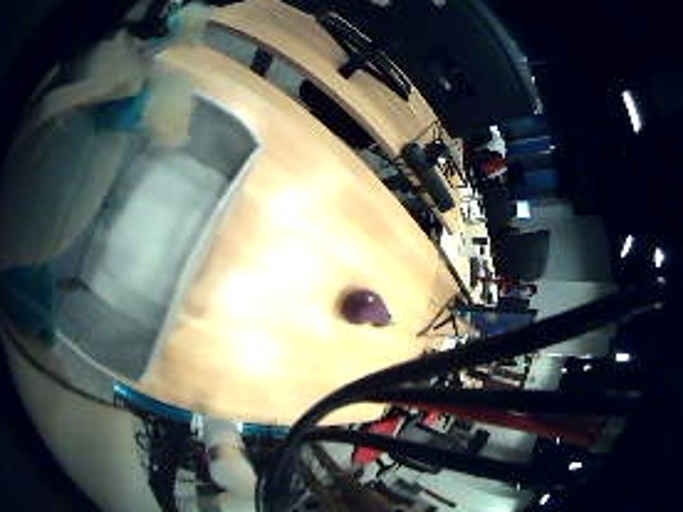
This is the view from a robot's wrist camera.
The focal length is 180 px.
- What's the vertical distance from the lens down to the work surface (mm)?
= 378
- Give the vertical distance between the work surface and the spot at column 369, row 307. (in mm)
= 76
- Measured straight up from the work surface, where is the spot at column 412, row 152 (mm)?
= 110
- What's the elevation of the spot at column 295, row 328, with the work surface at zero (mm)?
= 0
